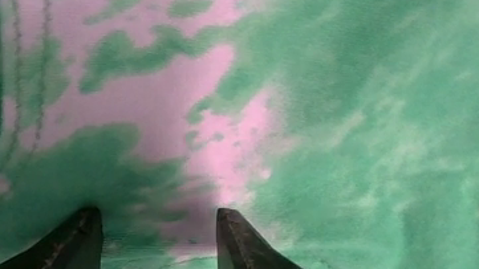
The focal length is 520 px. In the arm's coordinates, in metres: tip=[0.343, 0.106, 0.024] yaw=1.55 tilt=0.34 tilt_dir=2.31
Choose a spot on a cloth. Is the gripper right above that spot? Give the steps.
Cloth: at (340, 41)
Spot straight below the gripper: (157, 221)
Offset right in the picture ≈ 0.045 m
Offset up in the picture ≈ 0.051 m
Picture right, in the arm's axes = (cos(yaw), sin(yaw)) = (cos(1.55), sin(1.55)) = (0.021, 1.000)
Picture up, in the arm's axes = (-sin(yaw), cos(yaw)) = (-1.000, 0.021)
Move = offset right × picture right + offset up × picture up = 0.045 × (0.021, 1.000) + 0.051 × (-1.000, 0.021) = (-0.050, 0.046) m
New position = tip + move = (0.343, 0.106) + (-0.050, 0.046) = (0.293, 0.152) m
Distance to move = √((-0.050)² + 0.046²) = 0.068 m
Lined up (within 0.02 m)? 0.068 ≥ 0.02, so no
